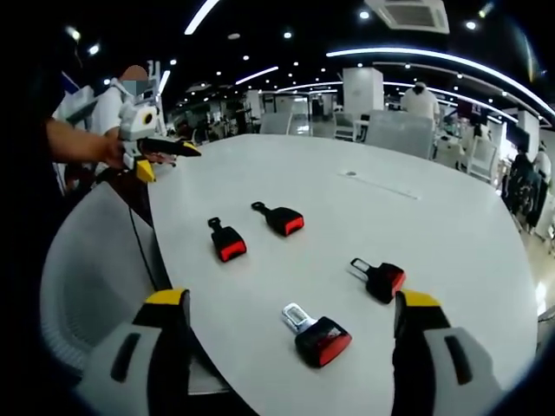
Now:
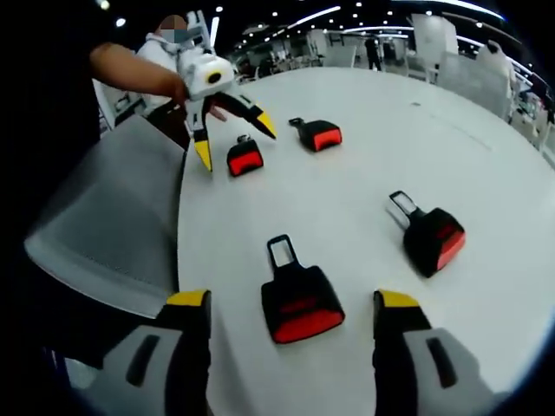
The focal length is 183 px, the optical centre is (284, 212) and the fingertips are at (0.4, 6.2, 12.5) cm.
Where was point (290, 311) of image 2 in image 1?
[323, 343]
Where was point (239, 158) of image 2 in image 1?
[228, 247]
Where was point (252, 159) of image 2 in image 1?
[237, 246]
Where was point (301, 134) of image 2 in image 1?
[269, 220]
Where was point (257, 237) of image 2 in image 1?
[266, 308]
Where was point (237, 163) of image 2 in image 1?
[226, 251]
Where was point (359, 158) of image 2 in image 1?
[319, 236]
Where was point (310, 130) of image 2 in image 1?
[279, 219]
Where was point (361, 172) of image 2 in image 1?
[323, 248]
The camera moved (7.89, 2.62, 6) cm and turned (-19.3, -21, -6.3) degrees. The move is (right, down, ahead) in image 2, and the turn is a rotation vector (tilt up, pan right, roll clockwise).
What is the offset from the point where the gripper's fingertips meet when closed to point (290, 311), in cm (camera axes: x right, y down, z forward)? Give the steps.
In image 1: (323, 343)
Lens distortion: significant, but it mostly cancels in the depth
With the camera's turn undone = (323, 343) rotated by (19.3, 21, 6.3) degrees = (377, 282)
Shift in x = 377 - 290 = 87 px
Pixels from centre = 377 - 284 = 93 px
Depth = (focal length * move right - pixels from centre * move ahead) / shift = (183 * 7.89 - 93 * 6) / 87 = (1443.87 - 558) / 87 = 885.87 / 87 = 10.2 cm
Right of the camera ~ 0.4 cm
Down from the camera ~ 6.2 cm
Offset = (right, down, depth) - fingertips = (0.4, 6.2, 10.2) - (0.4, 6.2, 12.5) = (0.0, 0.0, -2.3) cm
Between the fingers? yes
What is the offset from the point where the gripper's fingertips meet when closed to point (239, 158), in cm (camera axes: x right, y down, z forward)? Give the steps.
In image 1: (228, 247)
Lens distortion: small
With the camera's turn undone = (228, 247) rotated by (19.3, 21, 6.3) degrees = (297, 182)
Shift in x = 297 - 239 = 58 px
Pixels from centre = 297 - 284 = 13 px
Depth = (focal length * move right - pixels from centre * move ahead) / shift = (183 * 7.89 - 13 * 6) / 58 = (1443.87 - 78) / 58 = 1365.87 / 58 = 23.5 cm
Right of the camera ~ -6.0 cm
Down from the camera ~ -7.3 cm
Offset = (right, down, depth) - fingertips = (-6.0, -7.3, 23.5) - (0.4, 6.2, 12.5) = (-6.4, -13.5, 11.0) cm
Between the fingers? no
